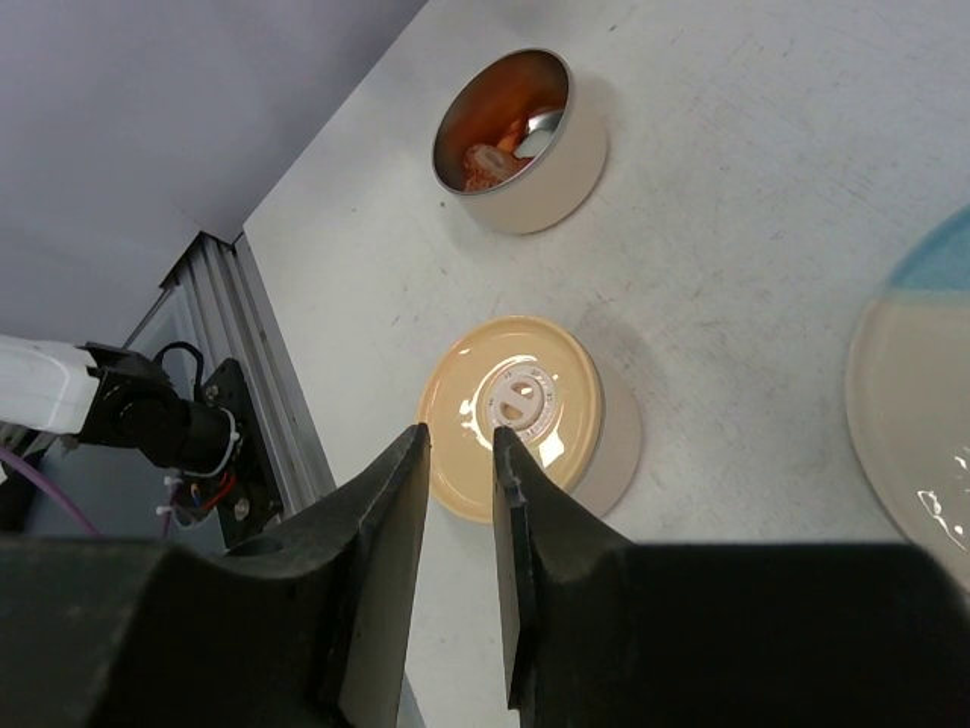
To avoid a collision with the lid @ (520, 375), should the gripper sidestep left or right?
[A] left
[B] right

A

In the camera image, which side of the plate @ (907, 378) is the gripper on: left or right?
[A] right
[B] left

B

